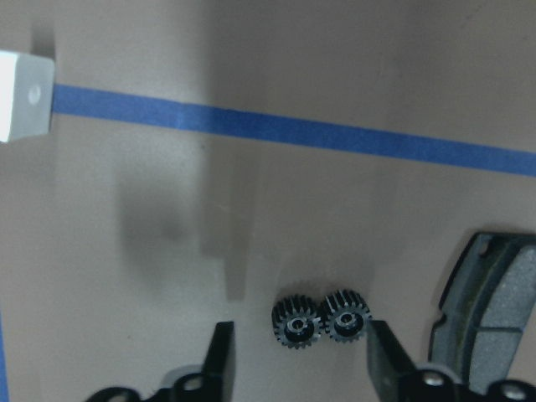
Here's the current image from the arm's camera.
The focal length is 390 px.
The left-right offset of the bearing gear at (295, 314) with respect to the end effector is 0.2cm left.
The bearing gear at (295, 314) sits 16.7cm from the camera.
